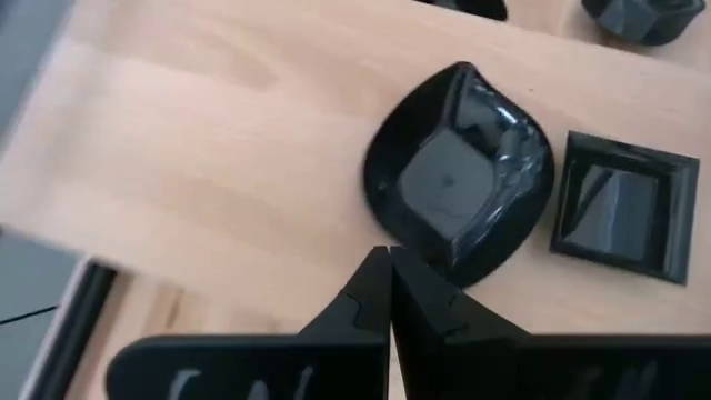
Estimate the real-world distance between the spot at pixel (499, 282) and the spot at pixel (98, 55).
That's roughly 26.8 cm.

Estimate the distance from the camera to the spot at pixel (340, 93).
The camera is 20.6 cm from the spot at pixel (340, 93).

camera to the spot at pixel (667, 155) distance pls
18.2 cm from the camera.

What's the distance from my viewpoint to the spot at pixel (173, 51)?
Maybe 21.5 cm.

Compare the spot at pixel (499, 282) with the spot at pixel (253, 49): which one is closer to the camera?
Going with the spot at pixel (499, 282).

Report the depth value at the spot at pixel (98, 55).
Close to 21.7 cm.

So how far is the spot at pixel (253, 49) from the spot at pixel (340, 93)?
Approximately 6.0 cm.

